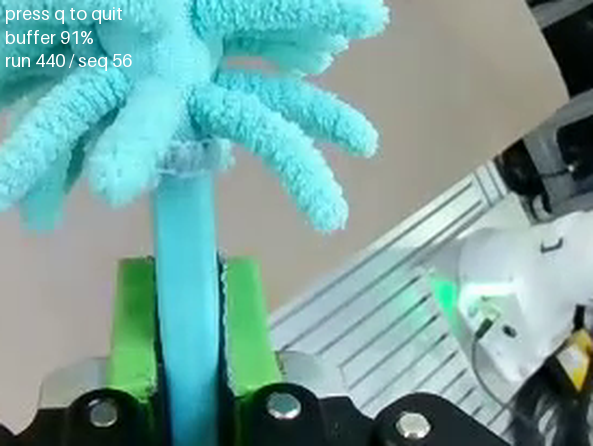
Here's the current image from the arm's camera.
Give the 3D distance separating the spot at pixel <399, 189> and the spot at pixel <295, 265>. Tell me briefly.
About 16.7 centimetres apart.

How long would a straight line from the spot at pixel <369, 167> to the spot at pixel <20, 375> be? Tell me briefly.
Around 42.5 centimetres, point to point.

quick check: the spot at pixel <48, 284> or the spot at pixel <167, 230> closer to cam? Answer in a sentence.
Pretty sure it's the spot at pixel <167, 230>.

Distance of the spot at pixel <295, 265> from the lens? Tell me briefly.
76.8 centimetres or so.

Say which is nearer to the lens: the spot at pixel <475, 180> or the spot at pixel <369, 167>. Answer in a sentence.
The spot at pixel <369, 167> is nearer the lens.

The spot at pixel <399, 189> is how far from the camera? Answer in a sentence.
It's 86.3 centimetres away.

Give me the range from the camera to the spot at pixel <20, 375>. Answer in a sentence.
The spot at pixel <20, 375> sits about 60.2 centimetres away.

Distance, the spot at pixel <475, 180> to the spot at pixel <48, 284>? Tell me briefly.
Just about 68.9 centimetres.

